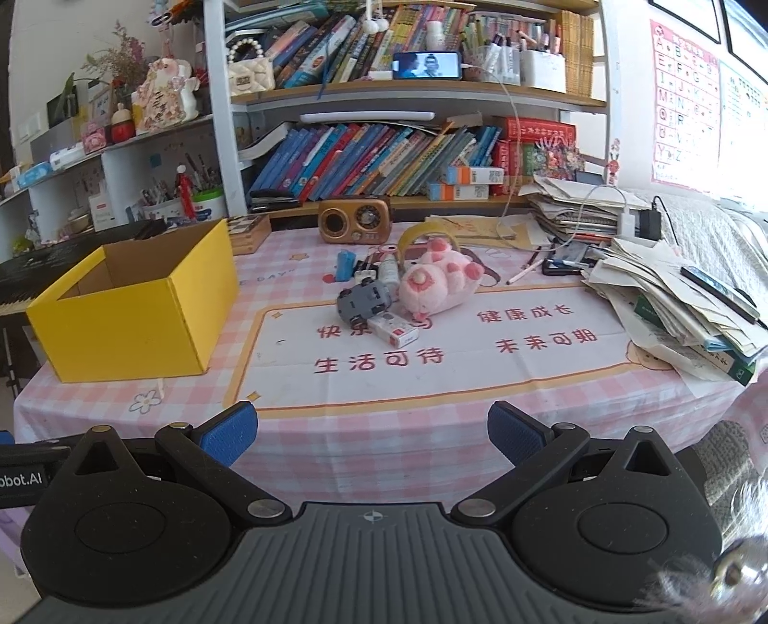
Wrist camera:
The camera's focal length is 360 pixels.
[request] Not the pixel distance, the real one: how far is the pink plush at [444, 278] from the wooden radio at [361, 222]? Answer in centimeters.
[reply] approximately 28.3 cm
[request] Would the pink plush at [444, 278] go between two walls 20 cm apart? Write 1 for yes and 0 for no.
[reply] 1
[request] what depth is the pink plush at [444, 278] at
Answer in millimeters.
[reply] approximately 401 mm
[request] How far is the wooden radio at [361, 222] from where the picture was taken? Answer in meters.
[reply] approximately 0.632 m
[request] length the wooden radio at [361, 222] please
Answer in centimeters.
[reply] approximately 13.6 cm
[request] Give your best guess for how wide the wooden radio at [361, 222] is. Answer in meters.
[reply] approximately 0.083 m
